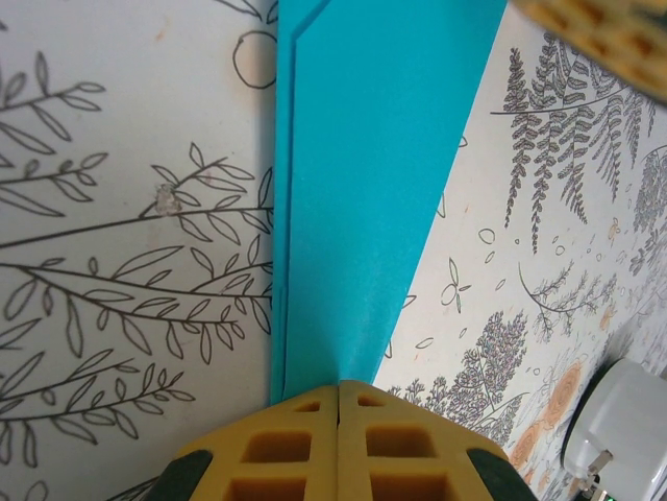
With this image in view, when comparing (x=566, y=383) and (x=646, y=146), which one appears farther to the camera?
(x=566, y=383)

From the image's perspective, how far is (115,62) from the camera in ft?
0.161

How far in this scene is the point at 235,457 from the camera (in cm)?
6.2

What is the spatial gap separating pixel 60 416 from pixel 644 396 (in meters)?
0.301

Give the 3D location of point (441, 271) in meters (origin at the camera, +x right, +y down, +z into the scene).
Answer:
(0.030, 0.006, 0.108)

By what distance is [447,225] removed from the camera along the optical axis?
10.4 centimetres

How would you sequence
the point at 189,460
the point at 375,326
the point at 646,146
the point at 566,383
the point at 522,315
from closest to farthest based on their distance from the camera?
the point at 189,460, the point at 375,326, the point at 522,315, the point at 646,146, the point at 566,383

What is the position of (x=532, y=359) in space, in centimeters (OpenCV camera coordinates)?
(8.6, 4.6, 17.4)

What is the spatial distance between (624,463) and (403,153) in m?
0.259

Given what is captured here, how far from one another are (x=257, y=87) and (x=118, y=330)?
0.135ft

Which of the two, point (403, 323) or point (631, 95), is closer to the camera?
point (403, 323)

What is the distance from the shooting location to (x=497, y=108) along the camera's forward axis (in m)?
0.104

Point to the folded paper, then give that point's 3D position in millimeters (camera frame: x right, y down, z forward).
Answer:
(365, 157), at (7, -17, 76)

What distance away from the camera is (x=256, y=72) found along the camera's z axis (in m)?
0.061

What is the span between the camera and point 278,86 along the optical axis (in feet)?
0.205

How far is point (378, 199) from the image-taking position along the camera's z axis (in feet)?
0.267

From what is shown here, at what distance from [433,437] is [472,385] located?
8.5 cm

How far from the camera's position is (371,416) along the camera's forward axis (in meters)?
0.074
